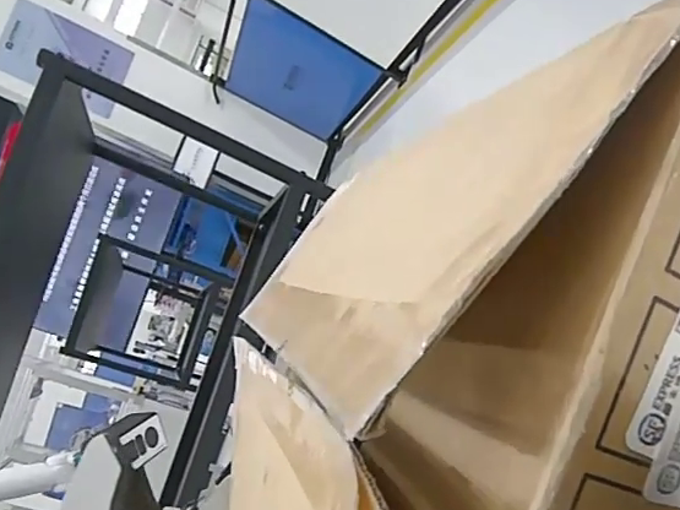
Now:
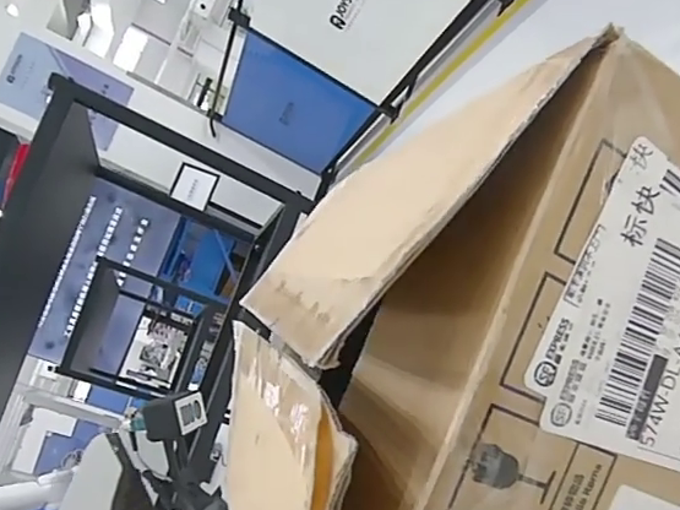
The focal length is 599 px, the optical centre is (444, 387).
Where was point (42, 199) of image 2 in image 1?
[38, 178]
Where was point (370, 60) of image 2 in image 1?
[377, 21]
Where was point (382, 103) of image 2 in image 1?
[390, 66]
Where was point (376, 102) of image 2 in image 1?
[383, 65]
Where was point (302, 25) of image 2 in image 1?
out of view
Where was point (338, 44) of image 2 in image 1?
[344, 5]
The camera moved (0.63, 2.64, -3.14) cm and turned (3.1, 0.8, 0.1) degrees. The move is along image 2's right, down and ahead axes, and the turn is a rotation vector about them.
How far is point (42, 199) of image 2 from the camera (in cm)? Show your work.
Same point in image 1: (38, 178)
Lens distortion: too large to triangulate
Estimated depth ≈ 81.0 cm
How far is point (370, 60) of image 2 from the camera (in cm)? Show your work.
Same point in image 1: (377, 21)
Lens distortion: too large to triangulate
Estimated depth ≈ 334.9 cm
